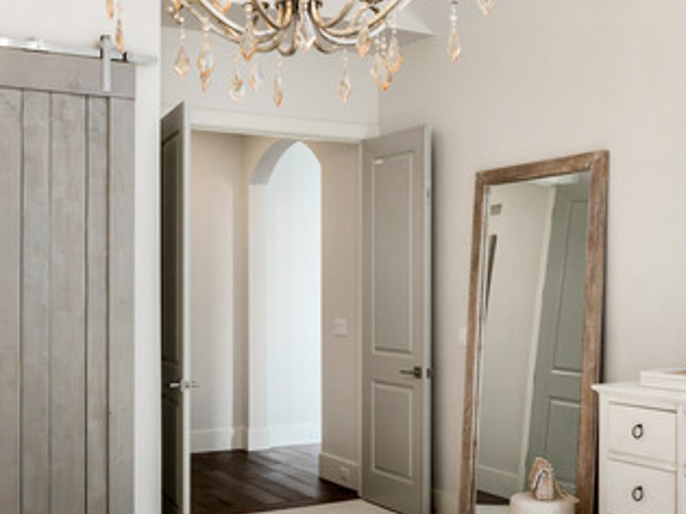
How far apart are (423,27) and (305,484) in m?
3.00

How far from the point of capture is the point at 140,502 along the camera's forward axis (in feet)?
13.6

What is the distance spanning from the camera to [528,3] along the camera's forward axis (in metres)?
4.71

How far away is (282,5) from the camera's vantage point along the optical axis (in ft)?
7.28

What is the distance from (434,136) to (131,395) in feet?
7.64

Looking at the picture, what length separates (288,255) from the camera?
7.52m

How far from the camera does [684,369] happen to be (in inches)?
151

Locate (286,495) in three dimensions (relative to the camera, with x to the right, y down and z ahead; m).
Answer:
(-0.35, 1.47, 5.86)

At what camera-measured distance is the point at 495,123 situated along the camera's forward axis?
194 inches

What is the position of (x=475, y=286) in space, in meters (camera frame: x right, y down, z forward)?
(0.69, 0.15, 4.96)

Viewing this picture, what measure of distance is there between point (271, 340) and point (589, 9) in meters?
3.97

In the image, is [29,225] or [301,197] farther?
[301,197]

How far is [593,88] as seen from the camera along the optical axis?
435 cm

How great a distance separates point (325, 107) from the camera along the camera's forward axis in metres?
5.66

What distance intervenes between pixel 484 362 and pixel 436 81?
5.29 feet

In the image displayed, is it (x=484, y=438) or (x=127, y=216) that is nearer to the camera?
(x=127, y=216)

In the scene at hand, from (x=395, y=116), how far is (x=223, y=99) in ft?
3.61

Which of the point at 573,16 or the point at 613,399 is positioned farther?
the point at 573,16

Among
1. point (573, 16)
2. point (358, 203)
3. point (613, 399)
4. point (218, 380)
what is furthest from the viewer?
point (218, 380)

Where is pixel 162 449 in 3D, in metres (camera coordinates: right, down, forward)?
(-0.85, 0.90, 4.44)

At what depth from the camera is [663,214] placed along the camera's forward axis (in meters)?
4.02

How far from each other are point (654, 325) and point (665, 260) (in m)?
0.29

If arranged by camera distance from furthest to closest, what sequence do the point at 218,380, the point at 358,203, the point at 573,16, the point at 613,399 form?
the point at 218,380, the point at 358,203, the point at 573,16, the point at 613,399
